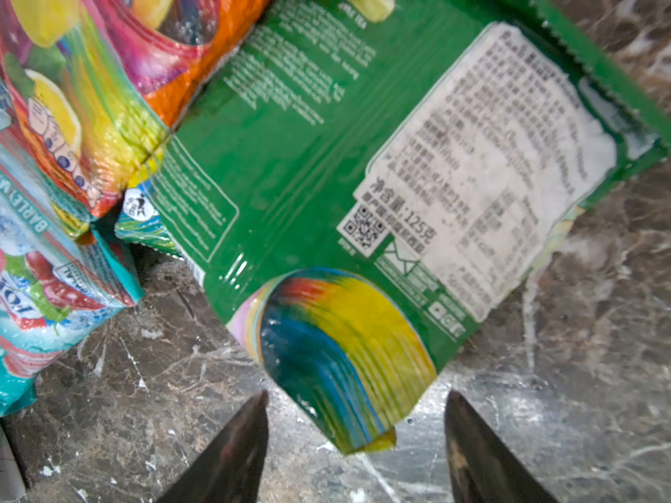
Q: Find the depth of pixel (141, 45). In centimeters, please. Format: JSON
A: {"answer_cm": 8.6}
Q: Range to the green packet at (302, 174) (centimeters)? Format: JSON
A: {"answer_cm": 8.2}
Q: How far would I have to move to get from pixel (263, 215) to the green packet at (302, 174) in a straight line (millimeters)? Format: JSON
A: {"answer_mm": 16}
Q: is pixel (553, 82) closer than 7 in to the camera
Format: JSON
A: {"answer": true}
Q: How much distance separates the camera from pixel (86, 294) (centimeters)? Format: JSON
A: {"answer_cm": 12.8}
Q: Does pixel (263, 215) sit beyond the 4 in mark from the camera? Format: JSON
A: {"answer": false}
